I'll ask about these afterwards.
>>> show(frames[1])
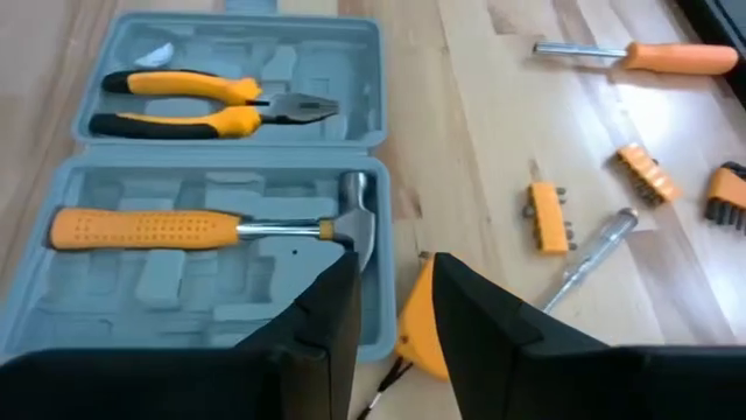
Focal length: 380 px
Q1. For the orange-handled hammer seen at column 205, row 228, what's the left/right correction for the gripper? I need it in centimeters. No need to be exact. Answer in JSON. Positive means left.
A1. {"left_cm": 11}

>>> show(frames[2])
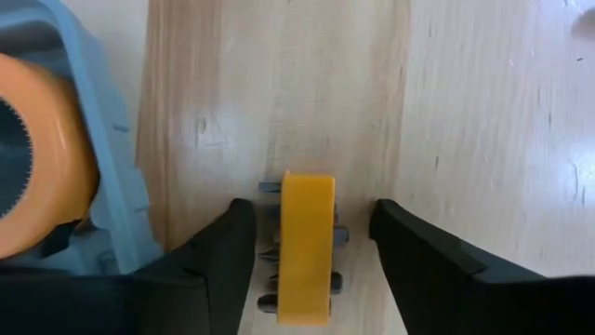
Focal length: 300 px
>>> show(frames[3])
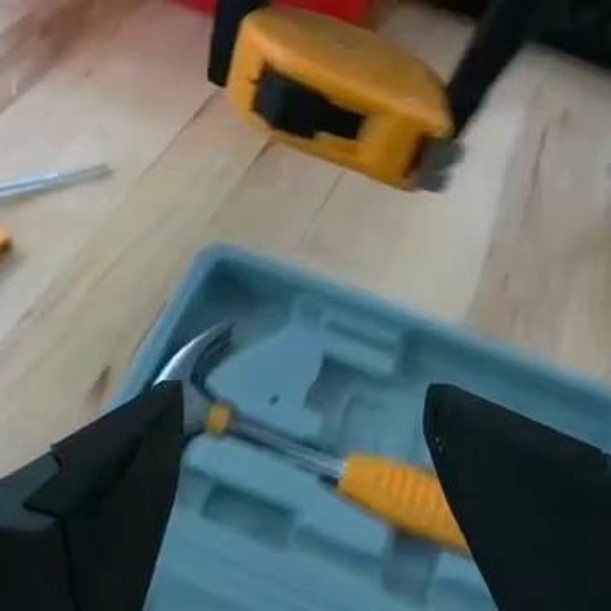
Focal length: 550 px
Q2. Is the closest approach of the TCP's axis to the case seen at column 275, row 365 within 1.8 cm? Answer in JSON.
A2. {"value": false}

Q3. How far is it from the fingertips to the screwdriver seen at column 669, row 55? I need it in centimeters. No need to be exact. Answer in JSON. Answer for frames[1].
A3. {"value_cm": 35}

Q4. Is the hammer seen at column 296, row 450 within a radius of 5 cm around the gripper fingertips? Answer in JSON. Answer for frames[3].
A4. {"value": false}

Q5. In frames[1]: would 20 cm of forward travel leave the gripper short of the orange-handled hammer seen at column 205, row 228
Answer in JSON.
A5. {"value": false}

